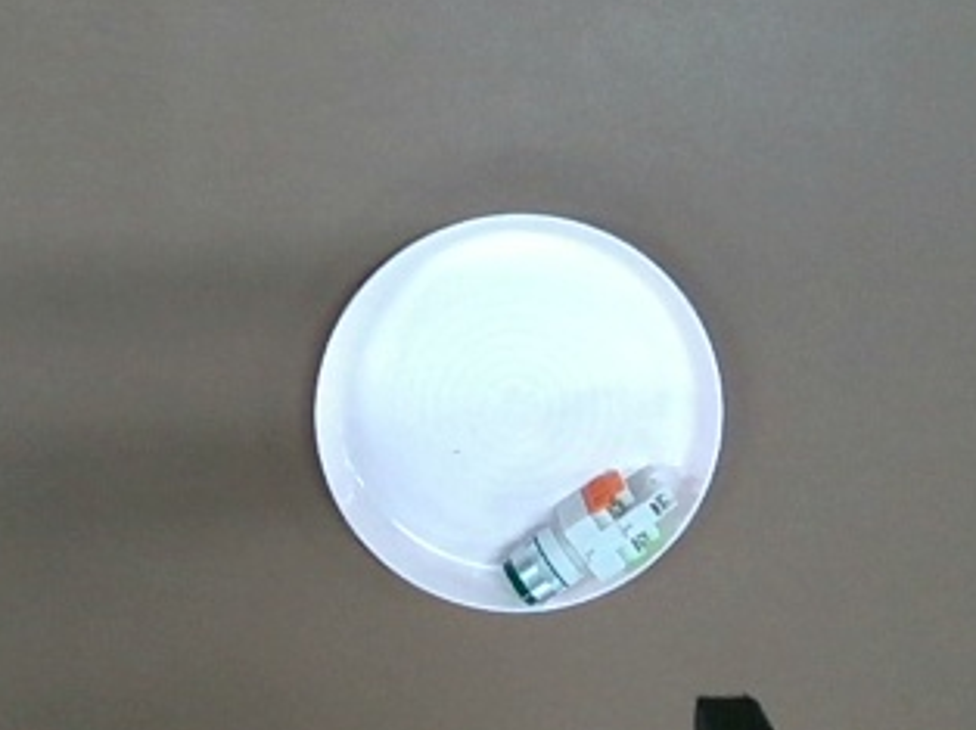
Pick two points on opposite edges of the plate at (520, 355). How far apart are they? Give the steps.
Actual size ~ 18.4 cm
Opposite edges: (315, 413), (722, 413)
Size in pixels = 722 - 315 = 407 px
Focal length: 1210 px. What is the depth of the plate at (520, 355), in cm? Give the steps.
Depth = focal length * actual size / size in pixels = 1210 * 18.4 / 407 = 54.7 cm
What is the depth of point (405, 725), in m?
0.58
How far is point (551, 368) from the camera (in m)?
0.55
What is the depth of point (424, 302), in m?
0.55
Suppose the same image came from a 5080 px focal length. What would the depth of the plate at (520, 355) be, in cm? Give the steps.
Depth = focal length * actual size / size in pixels = 5080 * 18.4 / 407 = 229.7 cm
